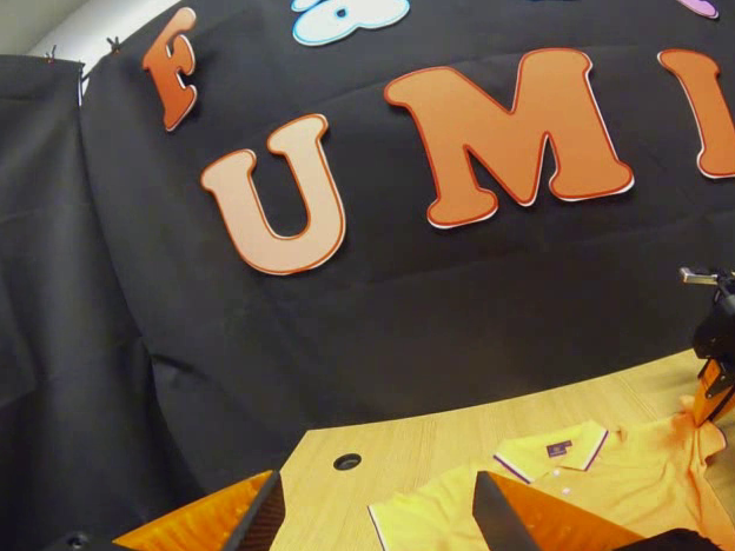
Input: How far away does the black cloth wall @ <92, 297> sit from the point where this was shot?
1: 1194 millimeters
2: 660 millimeters
Output: 2
Input: between the point at <121, 548> and the orange polo shirt @ <634, 479> which is further from camera
1: the orange polo shirt @ <634, 479>
2: the point at <121, 548>
Output: 1
Input: Estimate the camera's range to the tabletop @ <348, 462>.
1: 1059 millimeters
2: 1773 millimeters
3: 2968 millimeters
4: 633 millimeters
Output: 4
Input: Please give distance of the orange polo shirt @ <634, 479> from the point at <121, 548>.
1: 1045 millimeters
2: 553 millimeters
Output: 2
Input: Find the distance between the tabletop @ <348, 462> and the black cloth wall @ <92, 297>.
1: 669 millimeters
2: 349 millimeters
3: 95 millimeters
4: 182 millimeters
Output: 1
Input: Between the point at <623, 412> and the point at <623, 296>, which is nearer the lens?
1: the point at <623, 412>
2: the point at <623, 296>
Output: 1
Input: distance from the point at <538, 86> to the point at <103, 337>?
1: 1006 millimeters
2: 2158 millimeters
Output: 1
